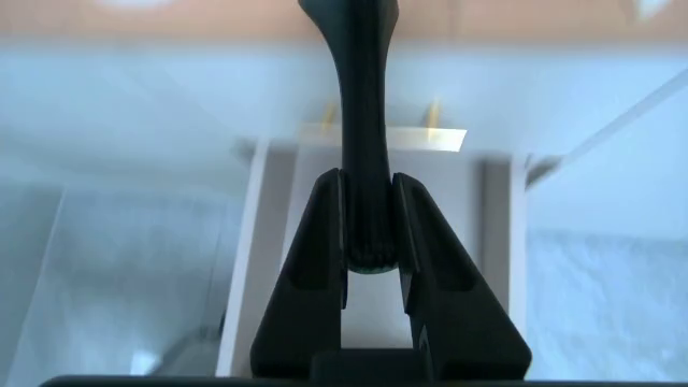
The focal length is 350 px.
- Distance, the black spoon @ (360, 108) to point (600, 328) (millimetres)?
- Estimated: 977 millimetres.
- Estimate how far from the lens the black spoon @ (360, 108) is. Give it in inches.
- It's about 5.7 inches away.
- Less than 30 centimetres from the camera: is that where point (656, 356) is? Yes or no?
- no
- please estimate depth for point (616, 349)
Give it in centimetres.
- About 81.8 centimetres from the camera.
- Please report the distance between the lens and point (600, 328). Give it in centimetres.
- I'd estimate 82.6 centimetres.
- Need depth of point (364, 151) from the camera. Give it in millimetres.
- Point (364, 151) sits about 138 millimetres away.
